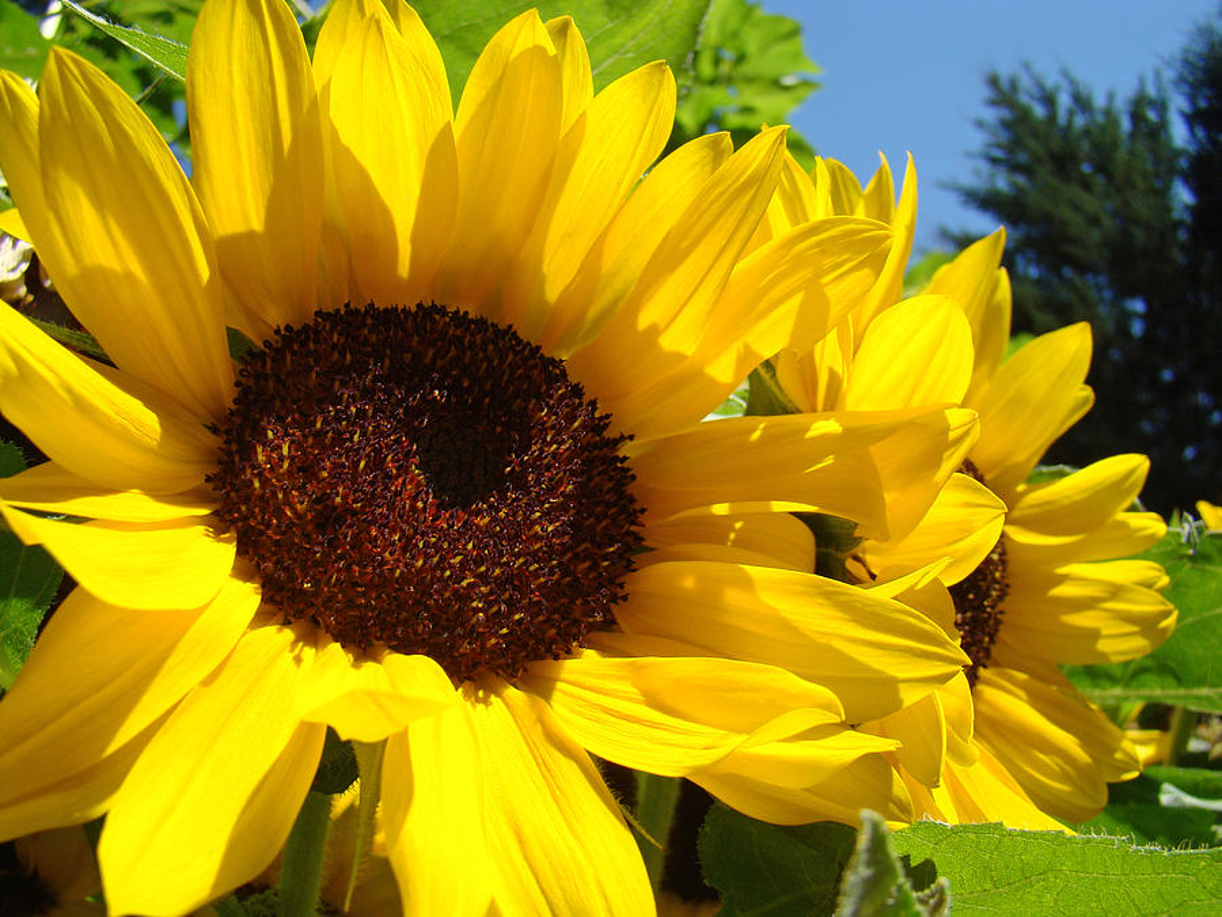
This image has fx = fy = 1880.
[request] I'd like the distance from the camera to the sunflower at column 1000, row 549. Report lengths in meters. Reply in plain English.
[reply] 0.515 m, roughly.
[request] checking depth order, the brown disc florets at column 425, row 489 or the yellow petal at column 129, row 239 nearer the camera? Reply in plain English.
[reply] The nearer one is the yellow petal.
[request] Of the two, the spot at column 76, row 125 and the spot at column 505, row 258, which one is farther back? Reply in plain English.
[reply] I think the spot at column 505, row 258.
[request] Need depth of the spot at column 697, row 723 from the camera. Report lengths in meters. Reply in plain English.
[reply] Depth: 0.341 m.
